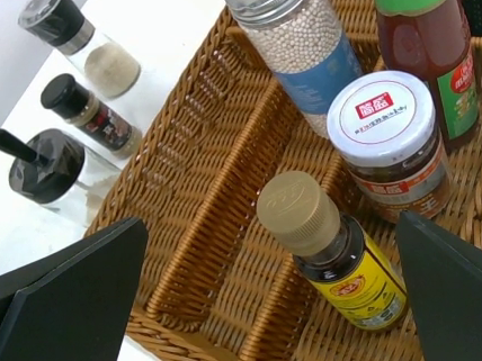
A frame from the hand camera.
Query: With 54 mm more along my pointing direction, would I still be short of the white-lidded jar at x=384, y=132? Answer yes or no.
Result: yes
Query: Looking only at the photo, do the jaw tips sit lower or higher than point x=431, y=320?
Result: In the photo, the jaw tips appear higher than point x=431, y=320.
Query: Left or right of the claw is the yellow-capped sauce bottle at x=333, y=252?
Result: Hmm, right.
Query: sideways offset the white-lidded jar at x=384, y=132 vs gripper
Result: 60 mm to the right, more or less.
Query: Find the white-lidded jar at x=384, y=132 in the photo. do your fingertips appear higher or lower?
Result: In the photo, the fingertips appear lower than the white-lidded jar at x=384, y=132.
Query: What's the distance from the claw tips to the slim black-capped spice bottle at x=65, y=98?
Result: Estimated at 347 mm.
